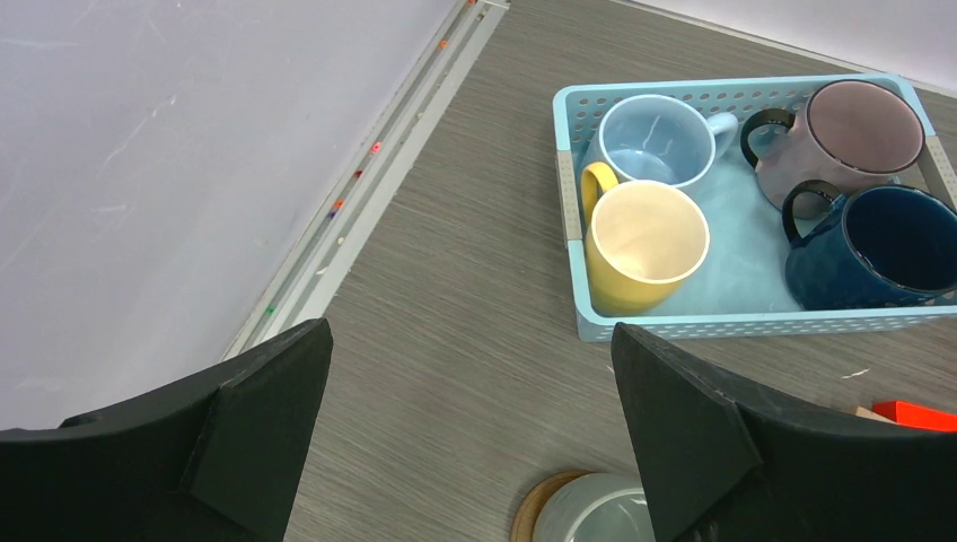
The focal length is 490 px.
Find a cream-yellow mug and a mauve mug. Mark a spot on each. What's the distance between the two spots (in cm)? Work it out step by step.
Cream-yellow mug: at (649, 236), depth ≈ 34.4 cm
Mauve mug: at (852, 141), depth ≈ 37.6 cm
Difference across the image ≈ 18.7 cm
Depth difference = 37.6 − 34.4 = 3.2 cm
Straight-line distance = √(difference across the image² + depth difference²) = √(18.7² + 3.2²) = 19.0 cm
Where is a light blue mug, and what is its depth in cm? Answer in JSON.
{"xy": [659, 143], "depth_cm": 42.4}
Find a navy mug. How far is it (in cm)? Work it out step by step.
Pixel: (905, 242)
Edges: (869, 189), (869, 307)
Size in the image = 307 − 189 = 118 px
Actual size ≈ 8.9 cm
Distance = focal length × actual size ÷ size in the image = 490 × 8.9 ÷ 118 = 37.0 cm
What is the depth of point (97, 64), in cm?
26.2
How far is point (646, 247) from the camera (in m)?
0.34
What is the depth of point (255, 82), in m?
0.37
